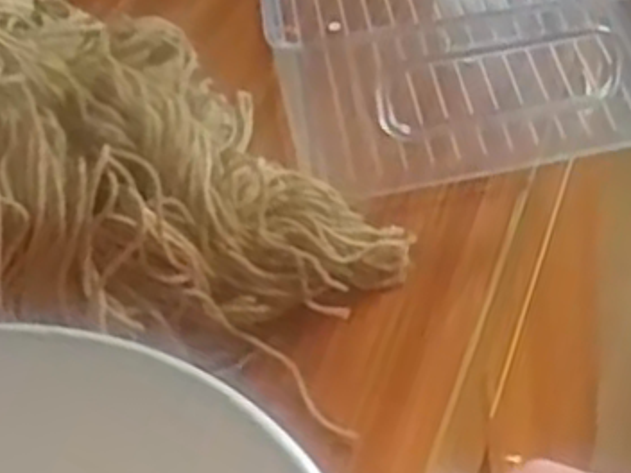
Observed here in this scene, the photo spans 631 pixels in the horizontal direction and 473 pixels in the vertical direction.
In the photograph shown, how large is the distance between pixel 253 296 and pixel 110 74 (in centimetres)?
8.2

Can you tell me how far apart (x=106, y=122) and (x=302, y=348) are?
0.302ft

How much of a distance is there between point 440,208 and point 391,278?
3.9cm

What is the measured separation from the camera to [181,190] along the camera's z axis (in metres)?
0.370

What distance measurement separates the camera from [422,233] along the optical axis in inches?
15.82

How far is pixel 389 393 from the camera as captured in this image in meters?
0.367

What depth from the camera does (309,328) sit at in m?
0.375

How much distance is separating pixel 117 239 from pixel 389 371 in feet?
0.306

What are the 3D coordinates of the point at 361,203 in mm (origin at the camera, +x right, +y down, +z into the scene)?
(16, -12, 413)

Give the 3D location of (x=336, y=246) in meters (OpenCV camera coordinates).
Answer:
(0.007, 0.003, 0.385)

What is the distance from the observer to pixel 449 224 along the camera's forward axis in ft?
1.332

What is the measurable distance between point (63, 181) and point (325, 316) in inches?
3.55

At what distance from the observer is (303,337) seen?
373mm

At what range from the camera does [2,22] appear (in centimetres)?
46.5

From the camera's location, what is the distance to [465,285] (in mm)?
390

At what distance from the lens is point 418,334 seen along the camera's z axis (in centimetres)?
38.0

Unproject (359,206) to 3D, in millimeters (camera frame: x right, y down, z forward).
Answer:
(16, -11, 412)
